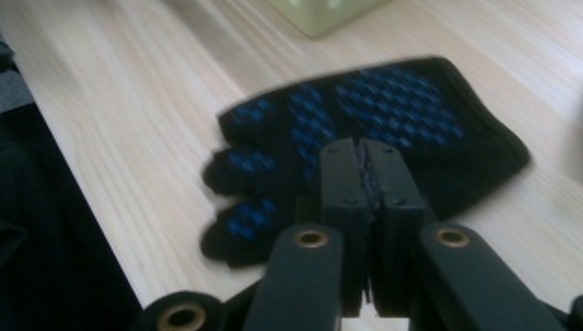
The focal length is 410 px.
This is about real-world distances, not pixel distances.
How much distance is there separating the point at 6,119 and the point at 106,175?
29.3 cm

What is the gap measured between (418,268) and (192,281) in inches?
3.96

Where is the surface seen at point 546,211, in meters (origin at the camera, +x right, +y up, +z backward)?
(0.103, -0.018, -0.157)

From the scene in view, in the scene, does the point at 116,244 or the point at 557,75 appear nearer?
the point at 116,244

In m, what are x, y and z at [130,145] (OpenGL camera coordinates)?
(-0.068, 0.009, -0.177)

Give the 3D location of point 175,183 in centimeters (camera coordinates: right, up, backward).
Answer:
(-4.7, -0.7, -16.8)

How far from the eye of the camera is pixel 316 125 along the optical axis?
16.9cm

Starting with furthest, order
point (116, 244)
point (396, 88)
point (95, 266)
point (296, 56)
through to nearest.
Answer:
point (95, 266) > point (296, 56) > point (396, 88) > point (116, 244)

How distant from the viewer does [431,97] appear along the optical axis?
175mm

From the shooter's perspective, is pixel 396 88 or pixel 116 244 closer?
pixel 116 244

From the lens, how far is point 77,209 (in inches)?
11.08

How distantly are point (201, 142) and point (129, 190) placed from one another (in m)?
0.035

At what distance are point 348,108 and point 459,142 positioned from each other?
0.049m

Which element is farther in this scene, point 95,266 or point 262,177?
point 95,266

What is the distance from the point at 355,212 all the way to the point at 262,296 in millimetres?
27

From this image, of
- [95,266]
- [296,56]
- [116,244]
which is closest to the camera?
[116,244]

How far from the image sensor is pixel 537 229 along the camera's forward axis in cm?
15.3

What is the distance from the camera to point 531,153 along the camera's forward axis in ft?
0.556

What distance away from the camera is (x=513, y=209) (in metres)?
0.158

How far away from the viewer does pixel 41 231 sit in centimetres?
27.8

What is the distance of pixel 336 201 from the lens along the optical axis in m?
0.078

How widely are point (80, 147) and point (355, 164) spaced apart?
5.29 inches

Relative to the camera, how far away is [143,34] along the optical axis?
0.210 m
